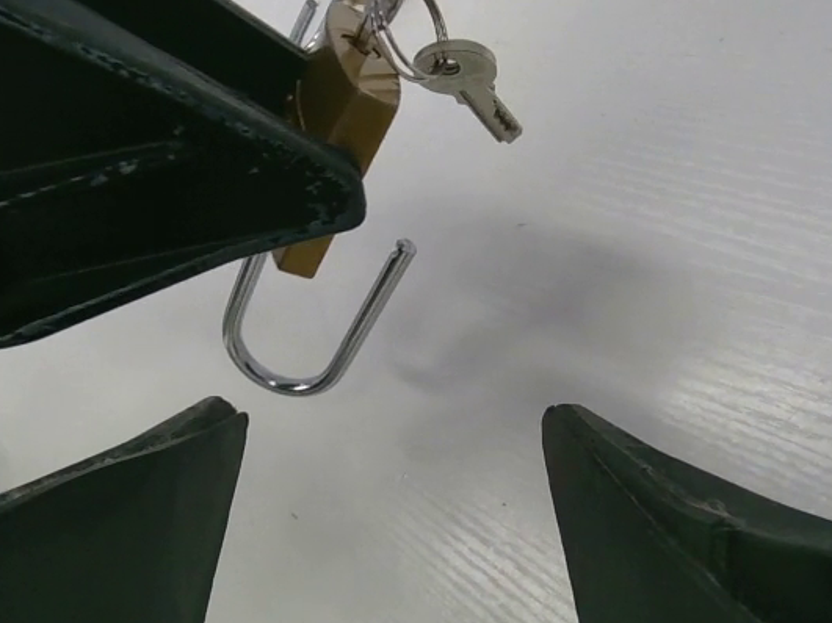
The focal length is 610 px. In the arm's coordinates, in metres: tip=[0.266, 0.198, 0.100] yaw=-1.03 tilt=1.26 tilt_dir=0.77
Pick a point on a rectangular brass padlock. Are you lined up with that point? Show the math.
Rectangular brass padlock: at (347, 100)
Going straight down, the gripper lands at: (544, 462)
Error right in the picture ≈ 0.023 m (measured in the arm's xy plane; from this camera angle, the point appears left of the landing spot)
Error up in the picture ≈ 0.049 m
Picture right, in the arm's axes = (cos(yaw), sin(yaw)) = (cos(-1.03), sin(-1.03)) = (0.515, -0.857)
Picture up, in the arm's axes = (-sin(yaw), cos(yaw)) = (0.857, 0.515)
Move = error right × picture right + error up × picture up = 0.023 × (0.515, -0.857) + 0.049 × (0.857, 0.515) = (0.054, 0.006) m
New position = tip + move = (0.266, 0.198) + (0.054, 0.006) = (0.320, 0.204) m
Length of the move = √(0.054² + 0.006²) = 0.054 m
Lined up (within 0.02 m)? 0.054 ≥ 0.02, so no
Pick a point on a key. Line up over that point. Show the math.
Key: at (461, 69)
Going straight down, the gripper lands at: (544, 462)
Error right in the picture ≈ 0.034 m (measured in the arm's xy plane; from this camera angle, the point appears left of the landing spot)
Error up in the picture ≈ 0.069 m
Picture right, in the arm's axes = (cos(yaw), sin(yaw)) = (cos(-1.03), sin(-1.03)) = (0.515, -0.857)
Picture up, in the arm's axes = (-sin(yaw), cos(yaw)) = (0.857, 0.515)
Move = error right × picture right + error up × picture up = 0.034 × (0.515, -0.857) + 0.069 × (0.857, 0.515) = (0.077, 0.006) m
New position = tip + move = (0.266, 0.198) + (0.077, 0.006) = (0.343, 0.204) m
Length of the move = √(0.077² + 0.006²) = 0.077 m
Lined up already (within 0.02 m)? 0.077 ≥ 0.02, so no
